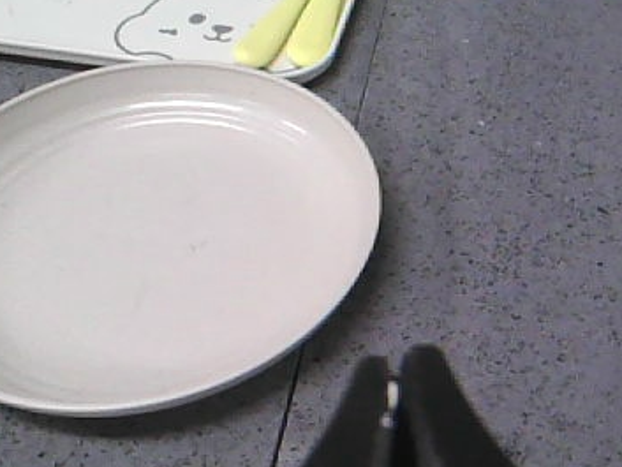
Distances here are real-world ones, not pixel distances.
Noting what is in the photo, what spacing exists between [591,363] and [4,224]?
26.1cm

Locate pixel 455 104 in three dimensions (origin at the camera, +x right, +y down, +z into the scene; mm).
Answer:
(76, -68, 448)

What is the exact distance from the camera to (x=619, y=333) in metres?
0.340

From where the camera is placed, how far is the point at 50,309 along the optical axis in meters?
0.369

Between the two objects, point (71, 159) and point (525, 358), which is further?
point (71, 159)

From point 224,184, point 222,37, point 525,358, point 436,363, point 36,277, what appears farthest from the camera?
point 222,37

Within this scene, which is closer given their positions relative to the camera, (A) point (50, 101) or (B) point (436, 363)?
(B) point (436, 363)

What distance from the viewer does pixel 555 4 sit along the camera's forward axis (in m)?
0.509

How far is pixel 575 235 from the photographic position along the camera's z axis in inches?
14.85

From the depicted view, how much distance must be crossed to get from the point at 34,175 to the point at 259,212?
11.2cm

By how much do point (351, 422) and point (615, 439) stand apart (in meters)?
0.244

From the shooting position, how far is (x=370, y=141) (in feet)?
1.420

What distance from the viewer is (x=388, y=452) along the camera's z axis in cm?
9.0

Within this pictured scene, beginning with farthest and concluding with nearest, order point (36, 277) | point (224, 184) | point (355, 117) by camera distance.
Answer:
1. point (355, 117)
2. point (224, 184)
3. point (36, 277)

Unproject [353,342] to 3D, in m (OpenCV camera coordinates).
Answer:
(0.017, 0.044, 0.348)

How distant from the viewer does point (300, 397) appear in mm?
333

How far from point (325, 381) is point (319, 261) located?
0.054 meters

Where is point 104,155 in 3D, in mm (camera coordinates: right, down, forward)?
(-100, -38, 434)

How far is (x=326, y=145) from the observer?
40.6 cm

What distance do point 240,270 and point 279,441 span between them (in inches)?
3.19

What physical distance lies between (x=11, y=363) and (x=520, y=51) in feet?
1.002

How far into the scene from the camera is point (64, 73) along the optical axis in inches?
19.39

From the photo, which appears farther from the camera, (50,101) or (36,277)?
(50,101)
